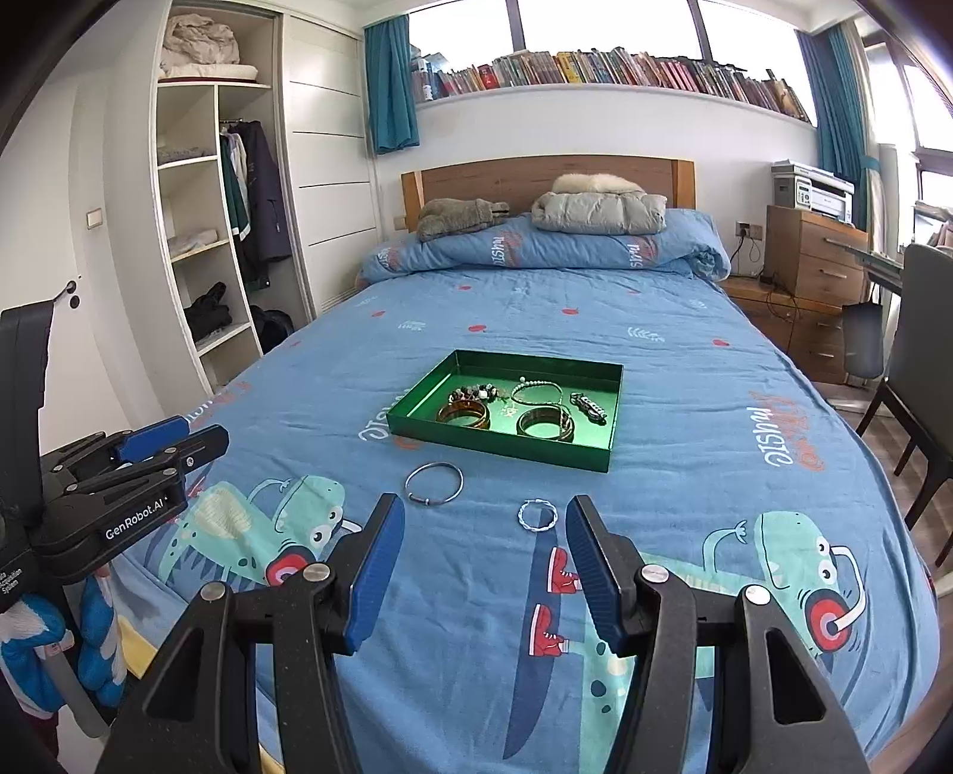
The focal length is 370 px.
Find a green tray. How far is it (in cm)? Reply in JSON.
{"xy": [597, 380], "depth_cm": 57.8}
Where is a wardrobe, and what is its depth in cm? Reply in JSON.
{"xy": [326, 157], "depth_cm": 143.2}
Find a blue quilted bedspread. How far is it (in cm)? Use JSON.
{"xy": [736, 479], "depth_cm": 35.7}
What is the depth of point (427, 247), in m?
1.471
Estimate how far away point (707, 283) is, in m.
1.204
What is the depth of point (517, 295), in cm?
108.0
